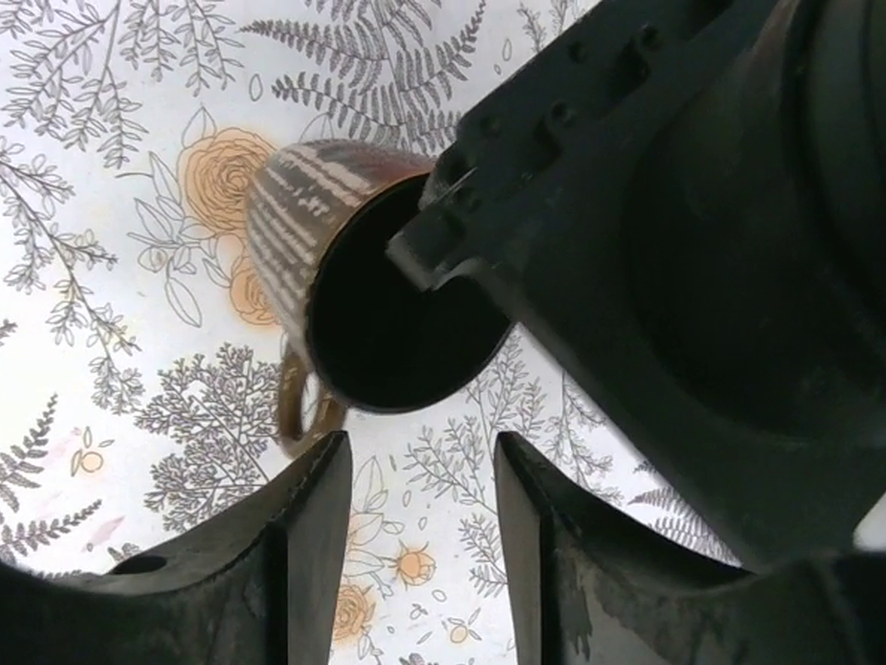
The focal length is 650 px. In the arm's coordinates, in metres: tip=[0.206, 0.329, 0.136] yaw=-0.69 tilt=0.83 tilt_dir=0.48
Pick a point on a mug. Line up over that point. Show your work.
Mug: at (394, 343)
Going straight down, the gripper lands at: (381, 420)
Error right in the image: about 0.009 m
Error up in the image: about 0.019 m
Image right, in the arm's axes = (cos(yaw), sin(yaw)) = (cos(-0.69), sin(-0.69)) = (0.771, -0.637)
Image up, in the arm's axes = (-sin(yaw), cos(yaw)) = (0.637, 0.771)
Move = error right * image right + error up * image up = 0.009 * (0.771, -0.637) + 0.019 * (0.637, 0.771) = (0.019, 0.009) m
Goal = tip + move = (0.206, 0.329) + (0.019, 0.009) = (0.225, 0.338) m
Distance to move = sqrt(0.019^2 + 0.009^2) = 0.021 m
Lined up before the move (within 0.02 m)? 0.021 >= 0.02, so no
